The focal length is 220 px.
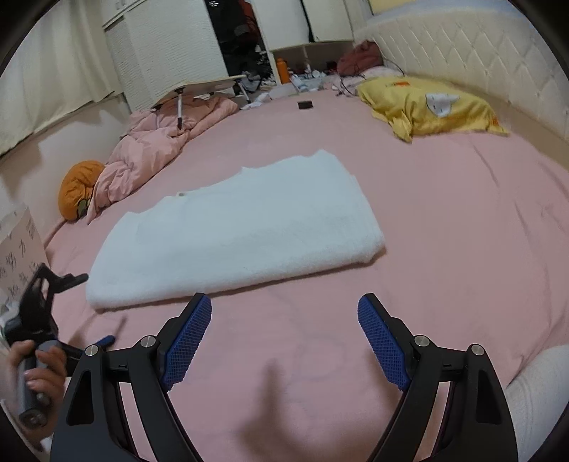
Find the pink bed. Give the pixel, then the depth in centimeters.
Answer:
(444, 248), 19.9 centimeters

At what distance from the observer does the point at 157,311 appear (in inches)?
9.50

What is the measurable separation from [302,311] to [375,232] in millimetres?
112

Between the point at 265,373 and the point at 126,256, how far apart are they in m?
0.333

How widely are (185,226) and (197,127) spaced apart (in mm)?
939

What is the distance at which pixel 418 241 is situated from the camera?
220mm

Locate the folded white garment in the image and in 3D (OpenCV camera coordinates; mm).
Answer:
[234, 227], at (-71, -15, 311)

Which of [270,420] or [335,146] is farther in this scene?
[335,146]

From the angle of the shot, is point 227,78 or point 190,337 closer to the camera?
point 190,337

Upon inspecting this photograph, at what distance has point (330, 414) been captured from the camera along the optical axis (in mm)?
126

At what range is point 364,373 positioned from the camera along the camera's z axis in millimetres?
144

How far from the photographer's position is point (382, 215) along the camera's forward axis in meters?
0.267

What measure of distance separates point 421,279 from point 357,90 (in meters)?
1.011

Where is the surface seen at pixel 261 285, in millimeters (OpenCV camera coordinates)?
(-25, 52, 238)

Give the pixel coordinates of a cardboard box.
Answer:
(19,256)

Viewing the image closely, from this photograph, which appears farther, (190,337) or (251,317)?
(251,317)

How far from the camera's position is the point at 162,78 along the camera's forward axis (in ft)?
3.833

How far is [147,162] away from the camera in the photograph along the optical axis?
25.64 inches

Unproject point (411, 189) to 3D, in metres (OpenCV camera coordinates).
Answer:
(0.196, -0.074, 0.289)

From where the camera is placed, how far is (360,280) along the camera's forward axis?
0.688ft
